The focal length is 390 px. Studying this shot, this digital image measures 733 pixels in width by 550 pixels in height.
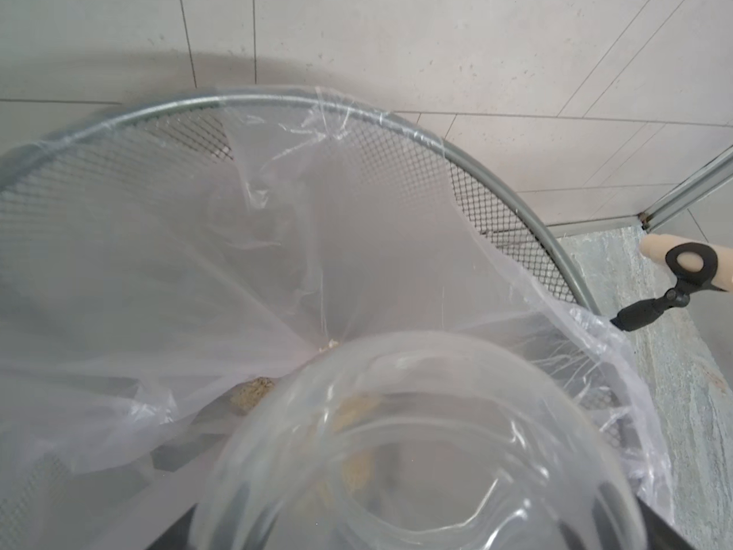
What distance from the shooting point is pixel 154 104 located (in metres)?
0.17

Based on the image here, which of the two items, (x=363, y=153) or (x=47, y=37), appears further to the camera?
(x=47, y=37)

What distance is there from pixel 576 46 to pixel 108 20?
33.0 centimetres

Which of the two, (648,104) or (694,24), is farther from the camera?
(648,104)

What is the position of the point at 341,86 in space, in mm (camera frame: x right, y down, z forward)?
(-18, -137, 304)

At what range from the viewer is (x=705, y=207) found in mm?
592

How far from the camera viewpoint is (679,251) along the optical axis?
13.02 inches

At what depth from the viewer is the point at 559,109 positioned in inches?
14.50

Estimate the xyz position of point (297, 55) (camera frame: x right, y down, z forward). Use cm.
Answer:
(-4.6, -14.1, 27.4)

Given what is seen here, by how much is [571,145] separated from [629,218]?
0.987ft

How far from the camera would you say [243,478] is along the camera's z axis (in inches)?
3.22

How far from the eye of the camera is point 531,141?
1.320 ft

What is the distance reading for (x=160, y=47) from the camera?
9.92 inches

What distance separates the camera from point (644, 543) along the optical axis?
0.216ft

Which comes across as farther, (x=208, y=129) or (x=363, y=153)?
(x=363, y=153)

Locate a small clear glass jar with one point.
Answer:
[421, 465]

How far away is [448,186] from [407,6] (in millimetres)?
132

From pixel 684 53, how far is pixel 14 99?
1.758 ft
